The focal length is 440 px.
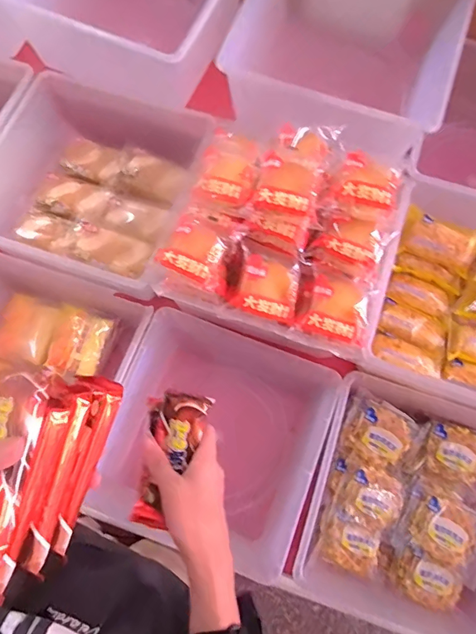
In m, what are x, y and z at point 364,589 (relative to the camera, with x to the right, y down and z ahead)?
(0.188, 0.403, 0.654)

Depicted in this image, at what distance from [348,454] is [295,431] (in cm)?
8.9

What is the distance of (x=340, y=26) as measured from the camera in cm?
74.0

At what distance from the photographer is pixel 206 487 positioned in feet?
1.48

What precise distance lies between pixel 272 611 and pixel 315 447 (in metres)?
0.97

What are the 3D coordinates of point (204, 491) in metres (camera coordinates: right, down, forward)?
(-0.034, 0.176, 0.446)

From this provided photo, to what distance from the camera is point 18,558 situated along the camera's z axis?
1.057ft

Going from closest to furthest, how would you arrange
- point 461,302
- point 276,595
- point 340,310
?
1. point 340,310
2. point 461,302
3. point 276,595

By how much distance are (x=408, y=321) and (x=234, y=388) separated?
0.31 meters

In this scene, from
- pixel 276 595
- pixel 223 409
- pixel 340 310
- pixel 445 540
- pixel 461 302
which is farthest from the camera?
pixel 276 595

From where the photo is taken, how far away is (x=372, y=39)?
0.74 metres

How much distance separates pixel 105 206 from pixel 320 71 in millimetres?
454

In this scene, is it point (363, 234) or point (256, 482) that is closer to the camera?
point (363, 234)

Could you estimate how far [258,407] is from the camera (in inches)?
29.71

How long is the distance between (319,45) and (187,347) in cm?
57.2

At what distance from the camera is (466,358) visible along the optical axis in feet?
2.19

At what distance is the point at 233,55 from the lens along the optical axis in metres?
0.59

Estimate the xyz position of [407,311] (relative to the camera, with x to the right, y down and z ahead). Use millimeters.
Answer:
(265, -8, 690)

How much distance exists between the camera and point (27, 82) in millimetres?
693

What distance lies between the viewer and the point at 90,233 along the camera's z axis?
2.221 feet

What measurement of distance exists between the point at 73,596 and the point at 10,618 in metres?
0.09

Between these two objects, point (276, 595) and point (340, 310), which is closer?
point (340, 310)

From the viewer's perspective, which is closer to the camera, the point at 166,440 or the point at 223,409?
the point at 166,440
